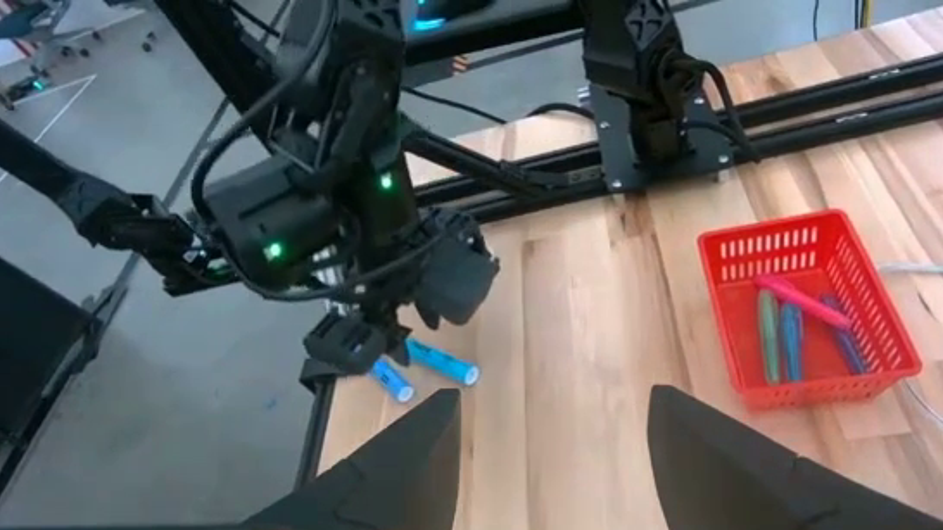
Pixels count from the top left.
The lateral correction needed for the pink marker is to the right.
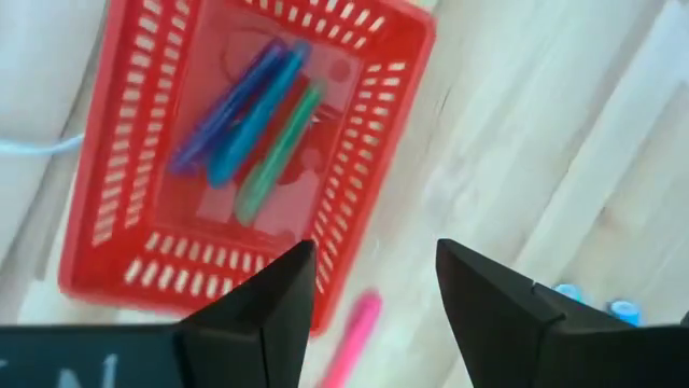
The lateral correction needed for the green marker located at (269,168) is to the left.
